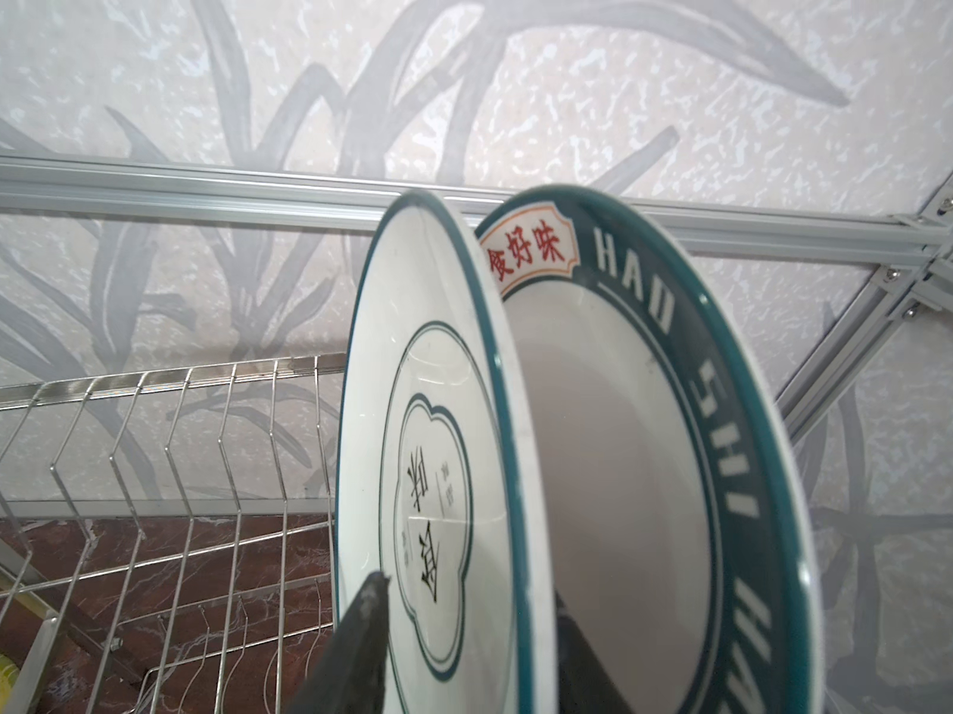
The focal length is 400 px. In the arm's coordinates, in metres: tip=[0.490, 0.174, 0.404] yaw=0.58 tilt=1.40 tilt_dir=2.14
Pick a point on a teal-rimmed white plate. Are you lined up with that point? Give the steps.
Teal-rimmed white plate: at (439, 519)
Where the gripper would land if lowered vertically: (439, 665)
Gap right in the image ≈ -0.002 m
Gap up in the image ≈ 0.032 m
Image right, in the arm's axes = (cos(yaw), sin(yaw)) = (cos(0.58), sin(0.58)) = (0.836, 0.548)
Image up, in the arm's axes = (-sin(yaw), cos(yaw)) = (-0.548, 0.836)
Move = gap right × image right + gap up × image up = -0.002 × (0.836, 0.548) + 0.032 × (-0.548, 0.836) = (-0.019, 0.026) m
Target = tip + move = (0.490, 0.174) + (-0.019, 0.026) = (0.471, 0.200) m
Distance to move = √((-0.019)² + 0.026²) = 0.032 m
Lined up (within 0.02 m)? 0.032 ≥ 0.02, so no
